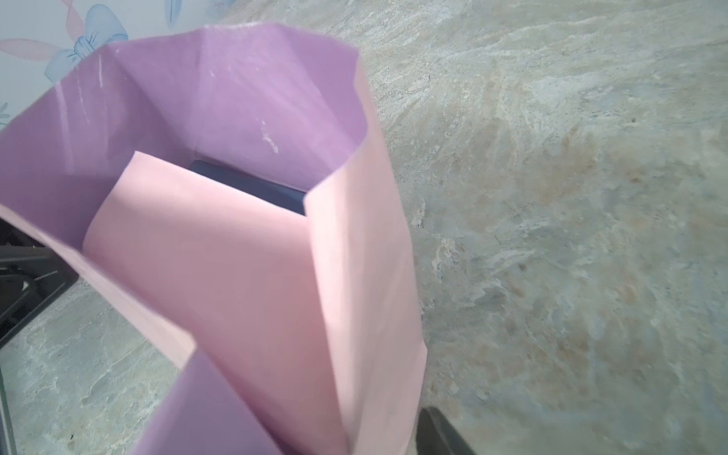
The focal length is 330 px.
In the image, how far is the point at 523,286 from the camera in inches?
9.20

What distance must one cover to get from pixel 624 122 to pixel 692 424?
0.190 meters

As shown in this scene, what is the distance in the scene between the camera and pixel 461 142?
0.992 ft

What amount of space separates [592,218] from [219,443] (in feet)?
0.863

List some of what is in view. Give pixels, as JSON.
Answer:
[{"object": "gift box", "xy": [253, 186]}]

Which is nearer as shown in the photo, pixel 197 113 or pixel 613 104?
pixel 197 113

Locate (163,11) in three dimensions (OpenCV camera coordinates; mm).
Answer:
(-356, -358, 550)

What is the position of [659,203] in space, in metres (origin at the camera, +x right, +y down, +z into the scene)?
(0.188, -0.014, 0.241)

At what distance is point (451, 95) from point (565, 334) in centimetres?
21.7

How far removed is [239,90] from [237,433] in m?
0.106

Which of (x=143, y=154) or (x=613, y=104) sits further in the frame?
(x=613, y=104)

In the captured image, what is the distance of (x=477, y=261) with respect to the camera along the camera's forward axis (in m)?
0.249

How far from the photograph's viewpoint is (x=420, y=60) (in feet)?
1.210

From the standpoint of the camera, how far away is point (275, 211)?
120mm

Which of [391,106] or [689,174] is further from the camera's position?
[391,106]

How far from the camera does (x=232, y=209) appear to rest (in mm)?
120

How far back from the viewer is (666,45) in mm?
299

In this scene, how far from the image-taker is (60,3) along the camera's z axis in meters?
0.439
